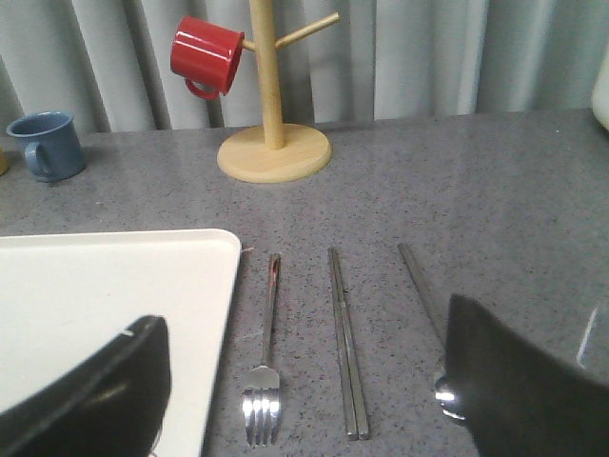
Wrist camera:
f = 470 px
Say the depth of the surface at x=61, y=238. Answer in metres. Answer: 0.470 m.
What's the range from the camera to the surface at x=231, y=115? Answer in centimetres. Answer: 70.7 cm.
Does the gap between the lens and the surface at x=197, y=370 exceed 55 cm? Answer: No.
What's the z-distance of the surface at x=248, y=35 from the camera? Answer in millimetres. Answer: 632 mm.
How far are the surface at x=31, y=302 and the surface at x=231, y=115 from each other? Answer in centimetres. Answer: 39.5 cm.
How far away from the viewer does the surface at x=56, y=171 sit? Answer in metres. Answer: 0.585 m.
